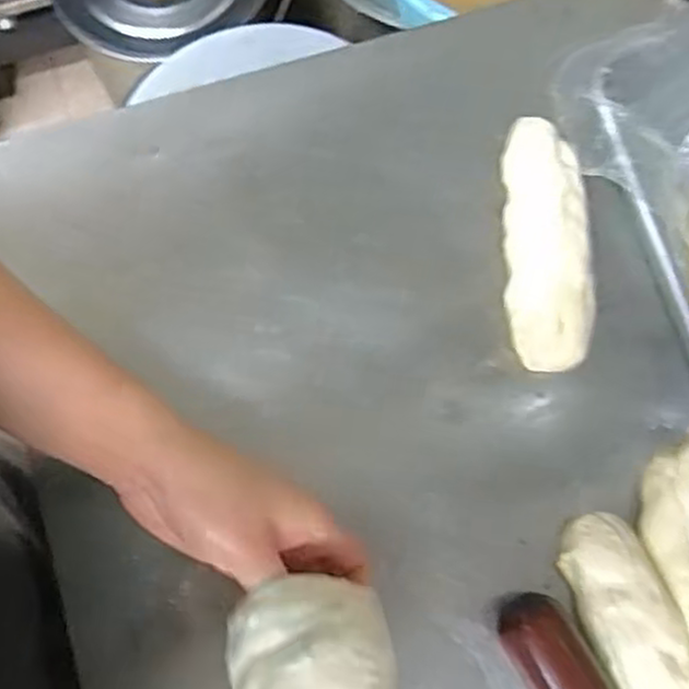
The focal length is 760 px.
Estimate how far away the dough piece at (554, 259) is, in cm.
48.0
